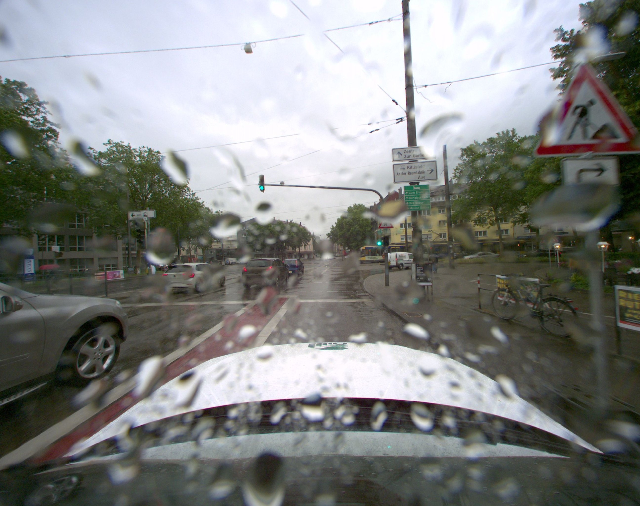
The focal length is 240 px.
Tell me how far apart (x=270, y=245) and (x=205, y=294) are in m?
68.9

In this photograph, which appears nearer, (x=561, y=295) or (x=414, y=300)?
(x=561, y=295)

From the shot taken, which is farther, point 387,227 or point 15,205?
point 15,205

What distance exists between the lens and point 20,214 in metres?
27.9

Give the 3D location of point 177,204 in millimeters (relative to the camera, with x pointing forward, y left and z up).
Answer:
(38828, 23750, 7565)

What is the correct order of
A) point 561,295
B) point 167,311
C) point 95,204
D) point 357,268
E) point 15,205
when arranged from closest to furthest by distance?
point 561,295 → point 167,311 → point 357,268 → point 15,205 → point 95,204

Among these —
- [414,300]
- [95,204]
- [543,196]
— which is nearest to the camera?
[414,300]

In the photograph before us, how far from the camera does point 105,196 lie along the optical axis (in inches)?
1340

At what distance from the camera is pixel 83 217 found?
36444mm

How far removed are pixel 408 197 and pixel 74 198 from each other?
45.8 m

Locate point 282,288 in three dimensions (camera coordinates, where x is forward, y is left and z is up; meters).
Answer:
(12.03, 2.11, -1.81)

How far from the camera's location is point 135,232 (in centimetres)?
3776

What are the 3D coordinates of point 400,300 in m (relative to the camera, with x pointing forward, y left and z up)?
(7.93, -2.53, -1.61)

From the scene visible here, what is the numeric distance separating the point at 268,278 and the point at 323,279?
5.79 metres

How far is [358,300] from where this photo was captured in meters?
8.66

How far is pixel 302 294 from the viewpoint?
10.1 meters

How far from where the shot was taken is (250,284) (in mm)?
12472

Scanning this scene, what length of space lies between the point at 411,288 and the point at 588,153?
345 inches

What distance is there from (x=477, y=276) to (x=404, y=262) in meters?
18.5

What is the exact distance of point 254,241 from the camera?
7489 cm

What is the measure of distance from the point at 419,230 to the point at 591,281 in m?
9.27

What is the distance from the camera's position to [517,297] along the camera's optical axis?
541 centimetres
